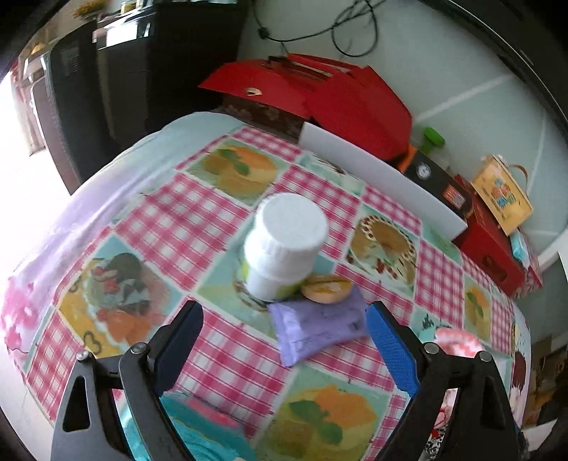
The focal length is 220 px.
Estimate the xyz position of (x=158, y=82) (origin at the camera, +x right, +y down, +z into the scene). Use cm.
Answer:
(-30.9, -40.1, 36.3)

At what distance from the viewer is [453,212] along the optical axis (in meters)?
0.35

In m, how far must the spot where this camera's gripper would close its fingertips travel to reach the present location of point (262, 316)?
0.09

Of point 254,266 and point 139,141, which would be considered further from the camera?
point 139,141

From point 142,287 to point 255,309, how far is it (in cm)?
12.0

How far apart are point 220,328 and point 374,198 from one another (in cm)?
30.4

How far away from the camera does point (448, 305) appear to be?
0.26 metres

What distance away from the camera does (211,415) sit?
11.8cm

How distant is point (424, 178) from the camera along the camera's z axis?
0.34 meters

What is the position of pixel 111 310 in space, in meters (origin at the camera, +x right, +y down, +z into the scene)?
(-0.171, 0.066, 0.160)

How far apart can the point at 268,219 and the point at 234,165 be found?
0.666 ft

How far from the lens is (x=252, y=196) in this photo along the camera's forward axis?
0.28 metres

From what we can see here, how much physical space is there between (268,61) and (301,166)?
0.47 metres

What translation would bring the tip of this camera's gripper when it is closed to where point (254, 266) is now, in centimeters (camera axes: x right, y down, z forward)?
(-2.2, -1.8, 3.6)

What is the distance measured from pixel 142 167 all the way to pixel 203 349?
10.55 inches

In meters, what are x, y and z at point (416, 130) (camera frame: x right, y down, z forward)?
(0.410, -0.351, 0.513)

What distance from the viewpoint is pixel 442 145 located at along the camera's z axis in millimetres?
463

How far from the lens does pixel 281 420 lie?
0.501 ft

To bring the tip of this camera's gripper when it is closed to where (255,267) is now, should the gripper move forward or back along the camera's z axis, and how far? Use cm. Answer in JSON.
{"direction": "forward", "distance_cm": 3.4}

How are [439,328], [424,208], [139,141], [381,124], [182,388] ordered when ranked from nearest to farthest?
[182,388] → [439,328] → [139,141] → [381,124] → [424,208]

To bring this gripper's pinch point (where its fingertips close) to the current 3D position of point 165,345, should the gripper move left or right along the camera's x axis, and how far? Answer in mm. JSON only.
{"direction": "left", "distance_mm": 45}

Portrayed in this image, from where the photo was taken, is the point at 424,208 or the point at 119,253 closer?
the point at 119,253

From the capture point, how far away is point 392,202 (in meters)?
0.35

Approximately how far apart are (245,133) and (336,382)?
0.41 meters

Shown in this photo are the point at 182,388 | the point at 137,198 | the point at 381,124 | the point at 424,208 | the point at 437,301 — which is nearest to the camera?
the point at 182,388

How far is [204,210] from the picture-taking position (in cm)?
25.3

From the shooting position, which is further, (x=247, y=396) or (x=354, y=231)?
(x=354, y=231)
